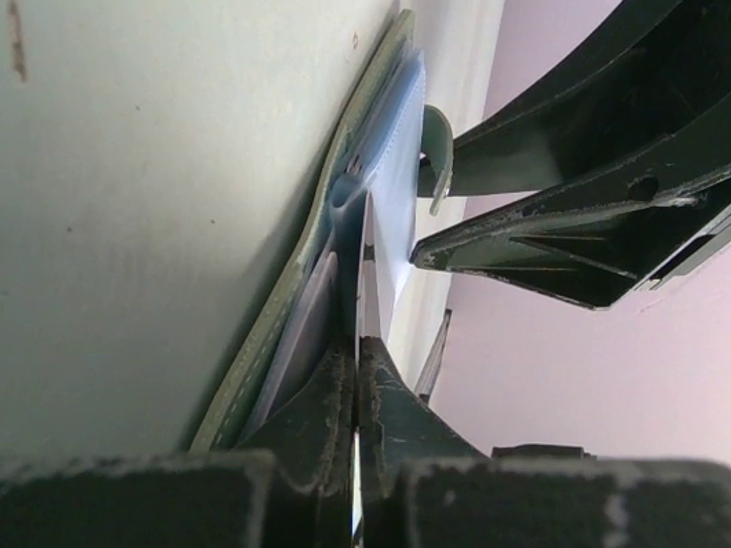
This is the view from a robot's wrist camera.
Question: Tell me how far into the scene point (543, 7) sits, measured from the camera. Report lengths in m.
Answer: 0.652 m

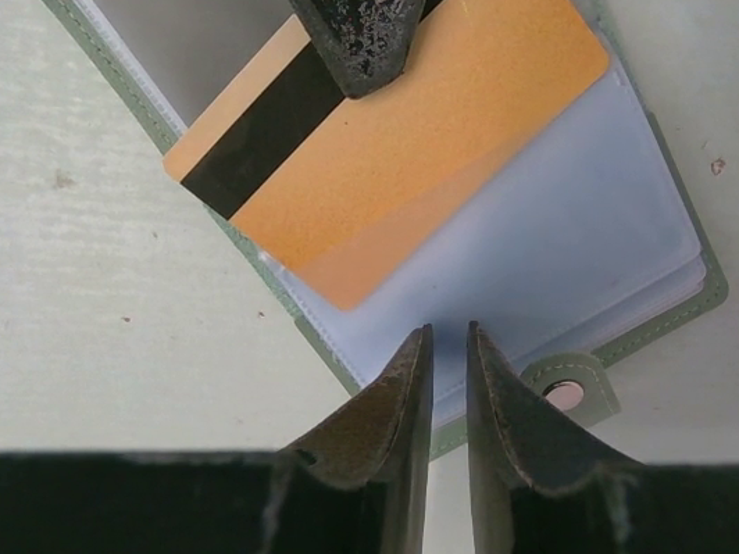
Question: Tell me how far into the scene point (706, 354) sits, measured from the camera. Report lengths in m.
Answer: 0.165 m

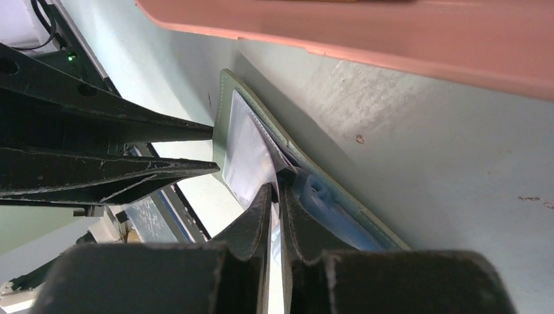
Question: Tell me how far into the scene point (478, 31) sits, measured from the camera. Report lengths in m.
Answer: 0.070 m

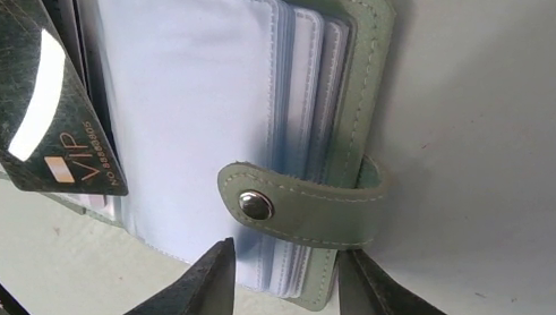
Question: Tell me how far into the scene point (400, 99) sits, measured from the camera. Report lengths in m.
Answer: 0.120 m

